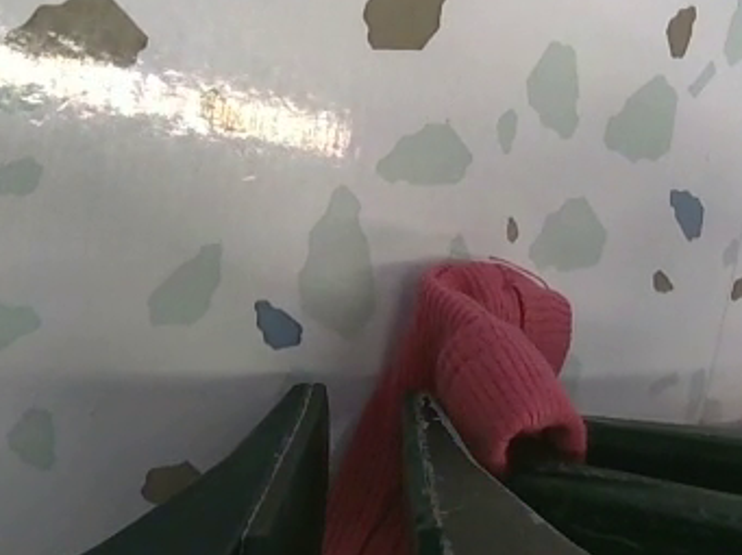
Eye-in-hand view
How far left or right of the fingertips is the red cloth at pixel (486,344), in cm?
My estimate is 2.1 centimetres right.
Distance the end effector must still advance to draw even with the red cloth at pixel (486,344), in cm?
0.7 centimetres from the fingertips.
